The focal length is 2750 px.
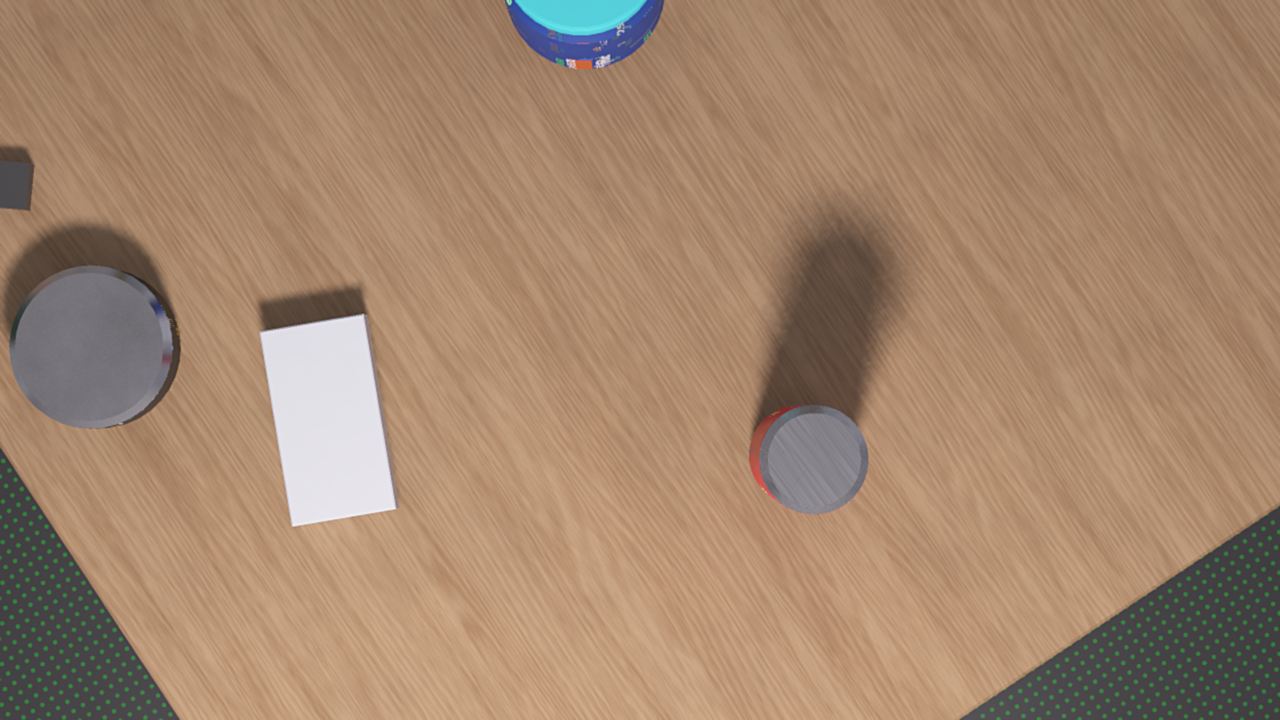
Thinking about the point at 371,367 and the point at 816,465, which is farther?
the point at 371,367

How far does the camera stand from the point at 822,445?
1325mm

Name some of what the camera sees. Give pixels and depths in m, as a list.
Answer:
- can (809,458): 1.325 m

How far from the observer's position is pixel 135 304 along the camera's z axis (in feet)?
4.676

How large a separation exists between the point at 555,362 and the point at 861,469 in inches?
8.24

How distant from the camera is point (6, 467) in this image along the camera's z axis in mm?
2286

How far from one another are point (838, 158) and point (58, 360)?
0.423 metres

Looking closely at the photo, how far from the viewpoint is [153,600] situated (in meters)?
1.457

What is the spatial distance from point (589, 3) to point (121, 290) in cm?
29.4

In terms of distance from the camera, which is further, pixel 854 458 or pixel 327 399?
pixel 327 399

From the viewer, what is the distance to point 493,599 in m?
1.457

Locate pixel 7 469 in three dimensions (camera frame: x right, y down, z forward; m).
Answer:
(-0.527, 0.091, 2.286)

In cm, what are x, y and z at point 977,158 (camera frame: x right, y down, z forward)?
(18.0, -10.7, 146.2)

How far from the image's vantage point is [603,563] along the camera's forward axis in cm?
145.8

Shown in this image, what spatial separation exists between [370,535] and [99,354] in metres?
0.171

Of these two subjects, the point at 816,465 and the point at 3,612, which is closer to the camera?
the point at 816,465

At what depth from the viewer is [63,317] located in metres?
1.425

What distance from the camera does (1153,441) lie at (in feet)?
4.786
